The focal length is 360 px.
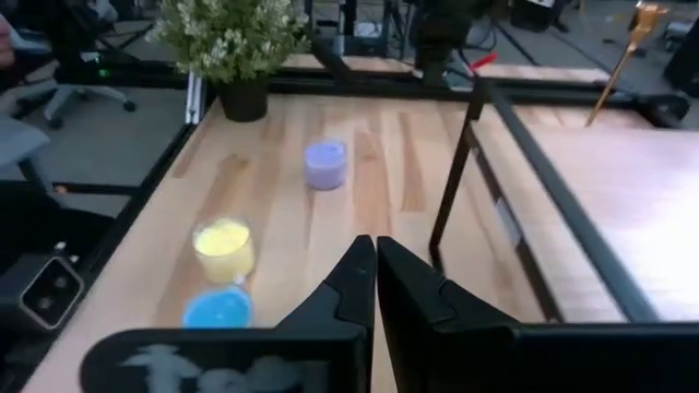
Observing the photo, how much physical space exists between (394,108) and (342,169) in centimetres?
22.0

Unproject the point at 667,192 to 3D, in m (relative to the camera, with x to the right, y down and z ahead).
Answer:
(0.191, -0.001, 0.211)

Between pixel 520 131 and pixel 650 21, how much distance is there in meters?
0.341

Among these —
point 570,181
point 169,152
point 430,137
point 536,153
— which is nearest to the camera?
point 536,153

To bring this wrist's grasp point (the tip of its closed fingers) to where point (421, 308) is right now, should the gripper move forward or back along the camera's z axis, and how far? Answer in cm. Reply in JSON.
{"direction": "back", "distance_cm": 4.3}

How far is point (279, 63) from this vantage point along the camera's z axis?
44.5 cm

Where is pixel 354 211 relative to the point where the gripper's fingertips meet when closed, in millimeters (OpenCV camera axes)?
(-3, 1, 289)

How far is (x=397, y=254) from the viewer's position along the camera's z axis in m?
0.091

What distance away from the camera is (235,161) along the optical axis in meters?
0.458

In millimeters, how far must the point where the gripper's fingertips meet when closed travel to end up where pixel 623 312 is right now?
79

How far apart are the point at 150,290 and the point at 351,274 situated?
296 millimetres

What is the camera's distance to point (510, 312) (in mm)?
310

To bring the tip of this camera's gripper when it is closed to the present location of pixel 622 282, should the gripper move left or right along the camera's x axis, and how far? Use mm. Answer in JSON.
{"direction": "right", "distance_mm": 82}

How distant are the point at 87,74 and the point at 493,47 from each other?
10.809ft

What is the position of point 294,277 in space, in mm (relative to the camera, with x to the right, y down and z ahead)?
(-49, 77, 328)

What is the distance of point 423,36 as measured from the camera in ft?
1.839

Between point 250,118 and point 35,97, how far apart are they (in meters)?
2.251

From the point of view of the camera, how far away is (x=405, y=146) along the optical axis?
0.500 metres

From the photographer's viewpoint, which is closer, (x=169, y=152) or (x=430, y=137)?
(x=169, y=152)

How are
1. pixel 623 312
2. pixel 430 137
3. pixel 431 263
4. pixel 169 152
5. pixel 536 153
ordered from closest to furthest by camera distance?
pixel 623 312 < pixel 536 153 < pixel 431 263 < pixel 169 152 < pixel 430 137

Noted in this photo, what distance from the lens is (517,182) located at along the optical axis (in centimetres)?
21.1

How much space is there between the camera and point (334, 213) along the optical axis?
39.3cm

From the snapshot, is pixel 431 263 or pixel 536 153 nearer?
pixel 536 153

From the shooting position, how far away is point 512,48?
3.187m

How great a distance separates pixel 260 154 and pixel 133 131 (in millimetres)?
1778

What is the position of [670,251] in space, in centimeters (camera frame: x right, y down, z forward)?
(16.0, 2.9, 17.5)

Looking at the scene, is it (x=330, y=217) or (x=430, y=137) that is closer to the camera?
(x=330, y=217)
